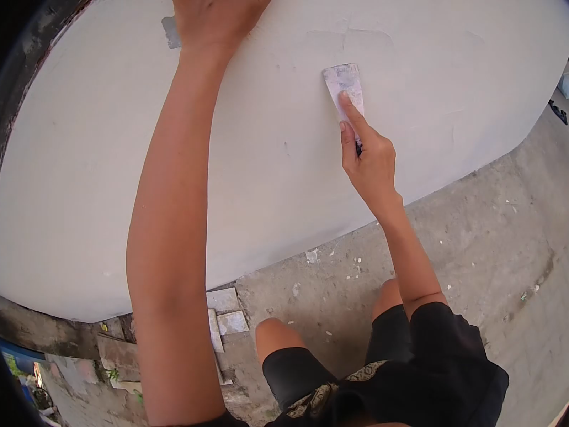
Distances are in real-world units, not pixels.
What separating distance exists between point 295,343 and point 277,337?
5.5cm

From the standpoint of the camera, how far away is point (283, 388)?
0.46 meters

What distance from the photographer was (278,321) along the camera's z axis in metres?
0.64

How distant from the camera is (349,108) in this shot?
24.2 cm

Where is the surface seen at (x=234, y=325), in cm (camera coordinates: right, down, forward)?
(-20.8, 44.3, 78.1)

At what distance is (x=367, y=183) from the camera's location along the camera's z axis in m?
0.27

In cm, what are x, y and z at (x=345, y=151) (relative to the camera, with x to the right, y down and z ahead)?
(7.9, -8.1, 26.9)

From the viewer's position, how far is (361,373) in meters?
0.26

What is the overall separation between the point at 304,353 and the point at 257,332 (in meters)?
0.17

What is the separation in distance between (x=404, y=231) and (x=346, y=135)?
16.0 centimetres

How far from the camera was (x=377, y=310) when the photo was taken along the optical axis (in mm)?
538

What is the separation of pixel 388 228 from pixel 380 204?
42mm

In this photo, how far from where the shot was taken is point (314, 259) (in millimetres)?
795

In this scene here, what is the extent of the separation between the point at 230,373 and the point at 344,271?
658 millimetres

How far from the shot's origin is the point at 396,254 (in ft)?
0.97

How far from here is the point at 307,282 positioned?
77.1cm

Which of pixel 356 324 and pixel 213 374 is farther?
pixel 356 324

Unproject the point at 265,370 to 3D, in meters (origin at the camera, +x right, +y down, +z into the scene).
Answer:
(-0.069, 0.459, 0.522)

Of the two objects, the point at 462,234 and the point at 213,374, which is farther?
the point at 462,234

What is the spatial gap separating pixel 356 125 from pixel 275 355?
594mm
